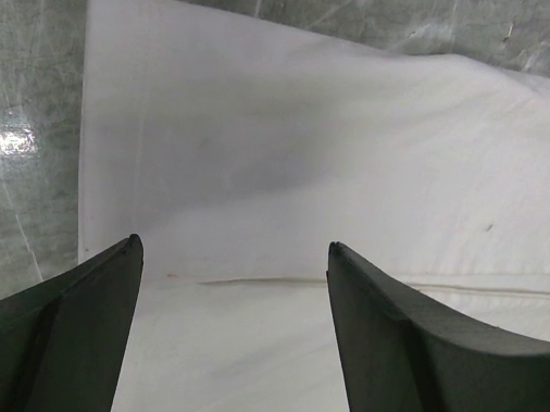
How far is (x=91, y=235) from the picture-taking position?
0.175m

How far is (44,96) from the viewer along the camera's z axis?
145mm

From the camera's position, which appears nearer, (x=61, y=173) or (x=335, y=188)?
(x=61, y=173)

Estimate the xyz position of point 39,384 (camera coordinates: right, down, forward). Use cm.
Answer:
(-4.5, 3.4, 7.8)

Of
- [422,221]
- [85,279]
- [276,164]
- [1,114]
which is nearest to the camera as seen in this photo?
[85,279]

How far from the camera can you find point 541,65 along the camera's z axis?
22.2 cm

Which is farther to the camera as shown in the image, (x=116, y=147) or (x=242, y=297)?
(x=242, y=297)

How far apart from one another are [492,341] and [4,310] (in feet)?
0.292

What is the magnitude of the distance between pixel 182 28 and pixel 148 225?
8.2 centimetres

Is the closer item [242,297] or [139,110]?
[139,110]

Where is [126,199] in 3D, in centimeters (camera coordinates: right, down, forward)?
(-6.1, -0.3, 17.3)

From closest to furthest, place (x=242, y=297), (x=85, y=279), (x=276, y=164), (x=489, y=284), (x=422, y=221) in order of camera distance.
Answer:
1. (x=85, y=279)
2. (x=276, y=164)
3. (x=242, y=297)
4. (x=422, y=221)
5. (x=489, y=284)

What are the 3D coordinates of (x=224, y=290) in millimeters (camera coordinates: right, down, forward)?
(-26, 43, 214)

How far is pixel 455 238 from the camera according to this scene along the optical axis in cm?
25.8

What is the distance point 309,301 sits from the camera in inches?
9.39

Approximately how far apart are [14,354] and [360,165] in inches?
6.58

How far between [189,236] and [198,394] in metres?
0.107

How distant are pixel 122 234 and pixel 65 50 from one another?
7.6cm

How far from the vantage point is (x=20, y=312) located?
80 millimetres

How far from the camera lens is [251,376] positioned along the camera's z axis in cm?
25.0

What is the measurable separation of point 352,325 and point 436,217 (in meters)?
0.147

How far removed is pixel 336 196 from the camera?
0.688ft

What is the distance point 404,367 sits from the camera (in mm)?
77
